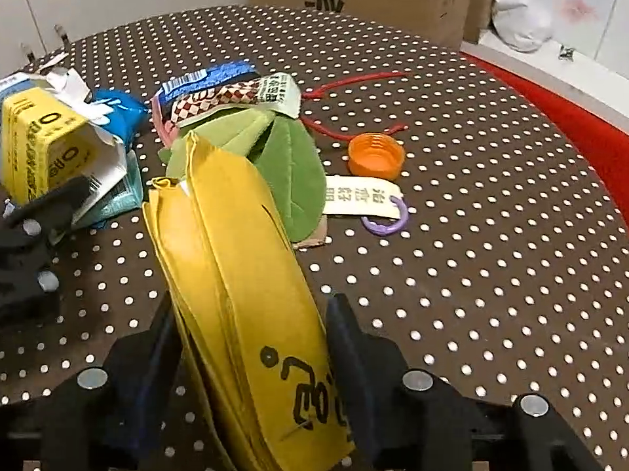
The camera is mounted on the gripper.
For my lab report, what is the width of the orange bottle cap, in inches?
1.2
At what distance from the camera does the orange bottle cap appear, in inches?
8.0
